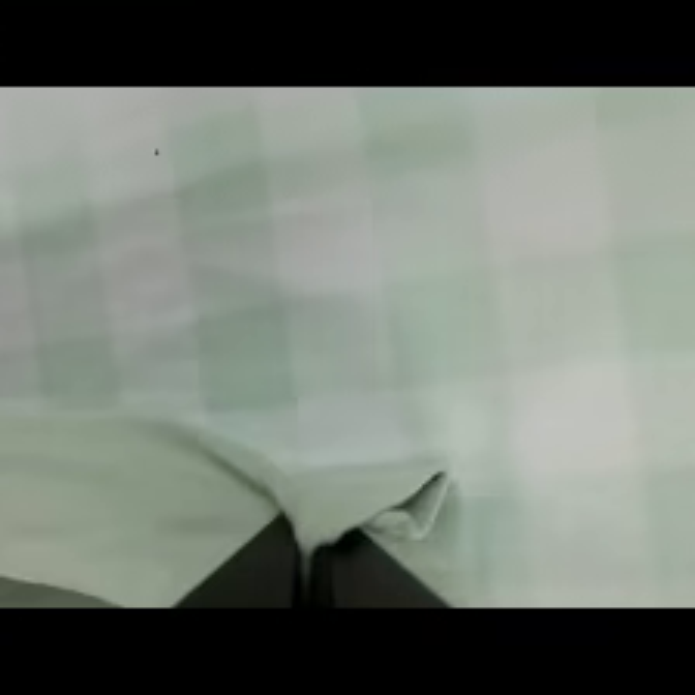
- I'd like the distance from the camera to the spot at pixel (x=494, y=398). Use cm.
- 26.4 centimeters
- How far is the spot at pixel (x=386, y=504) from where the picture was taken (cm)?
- 27.6 centimeters
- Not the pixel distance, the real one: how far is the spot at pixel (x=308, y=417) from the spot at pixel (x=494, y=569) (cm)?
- 9.2 centimeters
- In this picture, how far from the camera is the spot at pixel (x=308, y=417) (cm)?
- 28.6 centimeters
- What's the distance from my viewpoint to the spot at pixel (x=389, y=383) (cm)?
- 27.5 centimeters
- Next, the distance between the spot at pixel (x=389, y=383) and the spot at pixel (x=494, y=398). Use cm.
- 4.0 centimeters
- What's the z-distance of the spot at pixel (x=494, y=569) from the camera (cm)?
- 26.8 centimeters
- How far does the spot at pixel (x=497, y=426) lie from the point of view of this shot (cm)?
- 26.4 centimeters
